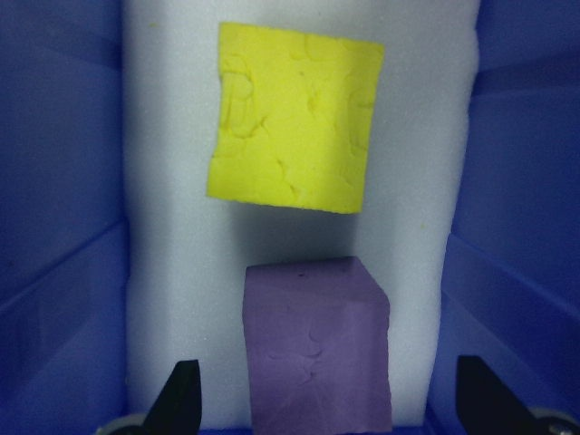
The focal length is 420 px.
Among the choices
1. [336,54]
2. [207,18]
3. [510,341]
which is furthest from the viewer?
[207,18]

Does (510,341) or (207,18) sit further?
(207,18)

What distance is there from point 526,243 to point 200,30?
0.170m

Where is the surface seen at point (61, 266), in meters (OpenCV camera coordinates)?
(-0.085, 0.018, 0.153)

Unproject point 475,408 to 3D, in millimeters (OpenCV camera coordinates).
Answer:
(55, 57, 126)

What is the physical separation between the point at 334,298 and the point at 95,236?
106 mm

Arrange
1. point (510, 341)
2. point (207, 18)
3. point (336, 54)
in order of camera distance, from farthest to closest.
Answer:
point (207, 18) > point (510, 341) > point (336, 54)

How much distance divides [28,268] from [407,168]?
17.0cm

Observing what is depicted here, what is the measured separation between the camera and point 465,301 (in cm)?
20.7

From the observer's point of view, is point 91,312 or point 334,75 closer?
point 334,75

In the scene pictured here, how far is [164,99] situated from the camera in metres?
0.201

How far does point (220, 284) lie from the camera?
0.221 m

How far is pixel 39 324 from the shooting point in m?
0.142

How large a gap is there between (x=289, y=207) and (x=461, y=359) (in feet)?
0.364

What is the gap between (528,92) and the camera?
0.168 m

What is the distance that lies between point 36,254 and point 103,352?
0.254 feet

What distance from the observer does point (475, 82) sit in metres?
0.207

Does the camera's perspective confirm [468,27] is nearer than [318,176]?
No

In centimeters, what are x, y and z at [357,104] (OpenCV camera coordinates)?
(2.4, -4.2, 15.7)

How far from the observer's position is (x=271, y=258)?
0.221 meters

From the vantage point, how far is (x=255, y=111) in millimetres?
155

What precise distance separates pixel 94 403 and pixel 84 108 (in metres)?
0.132

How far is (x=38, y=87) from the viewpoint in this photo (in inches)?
5.36
